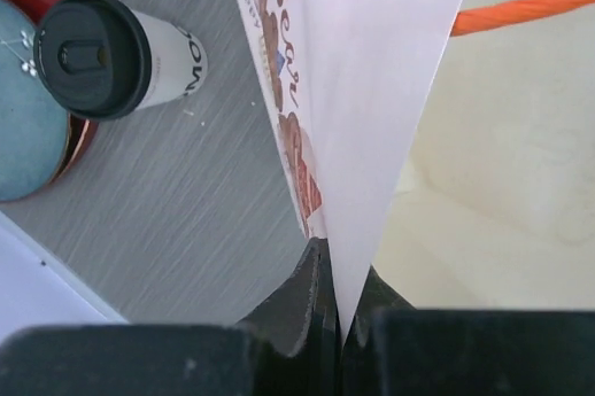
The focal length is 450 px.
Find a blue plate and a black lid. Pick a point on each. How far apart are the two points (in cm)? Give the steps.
Blue plate: pixel (22, 124), depth ≈ 45.8 cm
Black lid: pixel (91, 46), depth ≈ 30.3 cm
Gap across the image ≈ 16.3 cm
Depth gap = 45.8 − 30.3 = 15.5 cm
Total distance = √(gap across the image² + depth gap²) = √(16.3² + 15.5²) = 22.5 cm
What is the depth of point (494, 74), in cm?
37.2
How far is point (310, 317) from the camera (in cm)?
8.1
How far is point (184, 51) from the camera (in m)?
0.368
